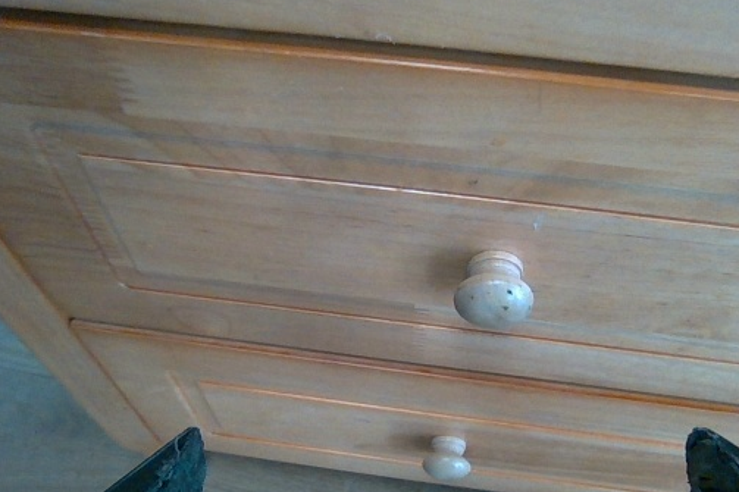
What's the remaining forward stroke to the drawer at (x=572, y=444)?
15.0 cm
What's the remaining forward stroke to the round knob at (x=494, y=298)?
8.0 cm
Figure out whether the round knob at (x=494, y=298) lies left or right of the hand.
right
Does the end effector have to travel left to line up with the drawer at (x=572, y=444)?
no
